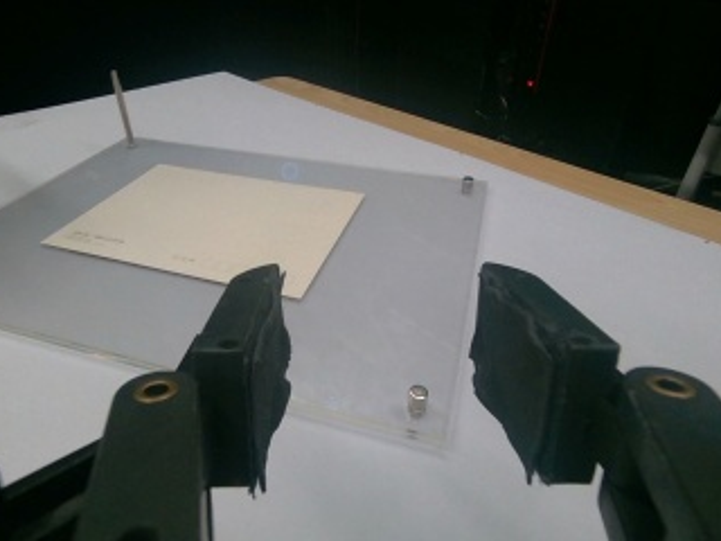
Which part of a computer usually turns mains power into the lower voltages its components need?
The power supply unit

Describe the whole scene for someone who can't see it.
A clear flat panel lies on a white tabletop with a cream-coloured card resting on it. Small metal fittings stand near the panel's corners, and a thin rod sticks up at the far left. Two dark gripper jaws reach in from the bottom, and the background is very dark.

I'd like the distance from the camera to the spot at column 312, row 154. Answer in centimetres. Reply in plain English.
Roughly 44.2cm.

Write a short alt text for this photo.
Dark gripper jaws open in front of a clear panel with a cream card on a white table.

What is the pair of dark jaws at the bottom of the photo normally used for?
Gripping and holding objects

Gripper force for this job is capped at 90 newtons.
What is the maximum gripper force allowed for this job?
The gripper force is capped at 90 newtons.

